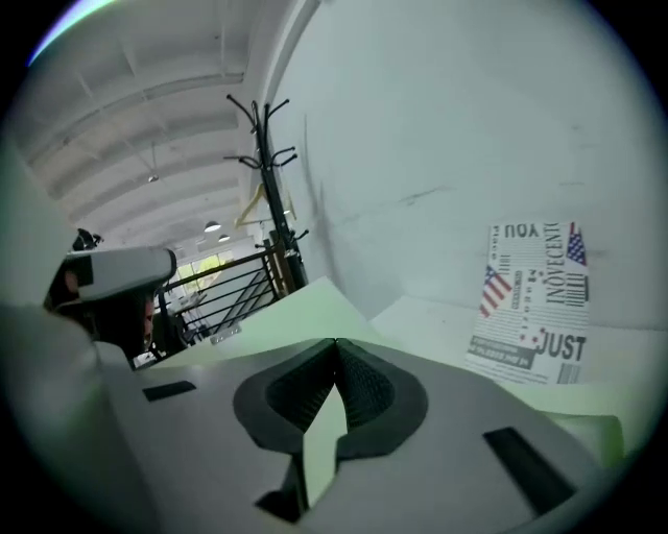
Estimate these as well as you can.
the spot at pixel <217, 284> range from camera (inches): 72.9
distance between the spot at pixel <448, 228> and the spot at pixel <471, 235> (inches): 2.1
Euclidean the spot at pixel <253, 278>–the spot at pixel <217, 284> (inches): 20.1
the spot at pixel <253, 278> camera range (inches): 86.9
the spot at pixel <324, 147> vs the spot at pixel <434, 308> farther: spot at pixel <324, 147>
